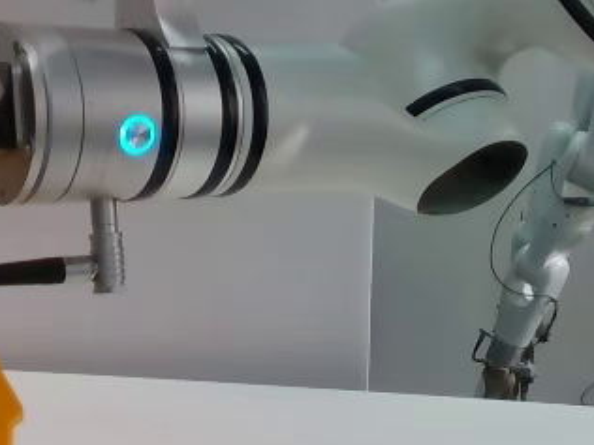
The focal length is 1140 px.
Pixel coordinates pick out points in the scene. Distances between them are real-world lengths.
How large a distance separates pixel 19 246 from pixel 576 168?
1.155 metres

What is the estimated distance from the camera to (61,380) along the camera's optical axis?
75.4 cm

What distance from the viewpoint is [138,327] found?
2.594ft

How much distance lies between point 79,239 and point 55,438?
0.606 ft

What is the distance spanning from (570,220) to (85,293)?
3.748ft

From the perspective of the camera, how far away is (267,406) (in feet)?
2.283

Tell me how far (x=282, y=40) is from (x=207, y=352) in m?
0.219

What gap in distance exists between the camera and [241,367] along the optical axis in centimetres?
78.7

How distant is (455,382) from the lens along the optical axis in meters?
2.828

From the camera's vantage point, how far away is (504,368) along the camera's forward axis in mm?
1898

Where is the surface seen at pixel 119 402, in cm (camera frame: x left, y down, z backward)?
(10.7, 10.9, -70.2)

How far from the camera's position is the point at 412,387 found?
111.58 inches

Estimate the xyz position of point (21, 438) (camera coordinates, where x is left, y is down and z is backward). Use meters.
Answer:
(0.150, 0.118, -0.638)

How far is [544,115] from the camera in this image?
8.977 ft

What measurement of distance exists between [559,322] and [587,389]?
155mm

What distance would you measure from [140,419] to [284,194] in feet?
0.616

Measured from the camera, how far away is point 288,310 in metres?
0.780

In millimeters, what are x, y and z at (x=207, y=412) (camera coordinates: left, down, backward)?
(53, 113, -686)
